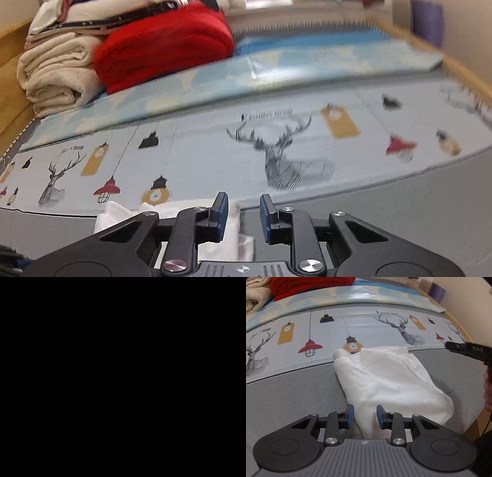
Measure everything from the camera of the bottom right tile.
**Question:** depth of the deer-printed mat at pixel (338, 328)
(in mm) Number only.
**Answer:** 379

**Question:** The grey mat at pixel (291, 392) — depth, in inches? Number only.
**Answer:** 9.7

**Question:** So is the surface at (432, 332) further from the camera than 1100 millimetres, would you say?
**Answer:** no

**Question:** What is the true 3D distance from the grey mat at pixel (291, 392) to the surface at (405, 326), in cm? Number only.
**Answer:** 51.5

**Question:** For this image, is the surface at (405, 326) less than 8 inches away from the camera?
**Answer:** no

